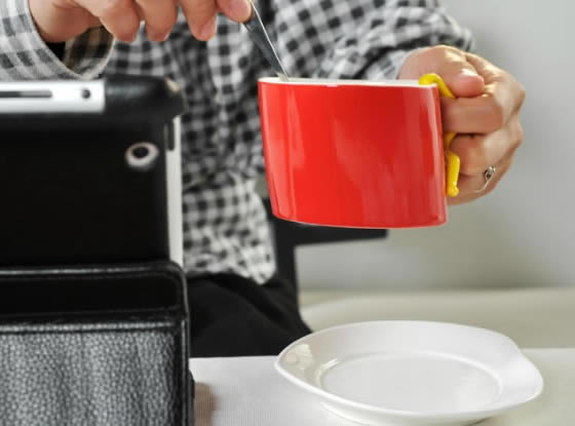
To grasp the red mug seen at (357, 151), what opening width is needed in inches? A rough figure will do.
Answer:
4
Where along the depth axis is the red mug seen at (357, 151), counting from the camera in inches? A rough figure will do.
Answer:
27
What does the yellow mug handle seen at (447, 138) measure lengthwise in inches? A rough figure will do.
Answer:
3
